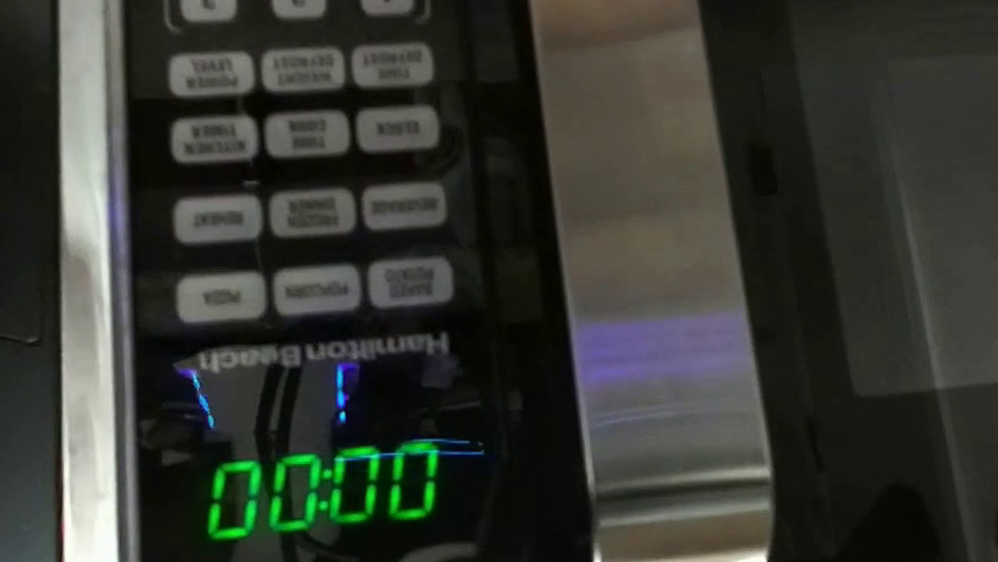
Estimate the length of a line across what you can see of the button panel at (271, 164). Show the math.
Real size ≈ 7.1 cm
Endpoints: (130, 164), (479, 164)
Apparent size = 479 - 130 = 349 px
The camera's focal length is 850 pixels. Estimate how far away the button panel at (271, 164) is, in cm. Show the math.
Depth = focal length * real size / apparent size = 850 * 7.1 / 349 = 17.3 cm
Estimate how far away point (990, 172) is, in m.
0.198
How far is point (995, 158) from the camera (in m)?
0.199
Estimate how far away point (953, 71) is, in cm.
20.2
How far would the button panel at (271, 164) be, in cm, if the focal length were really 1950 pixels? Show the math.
Depth = focal length * real size / apparent size = 1950 * 7.1 / 349 = 39.7 cm
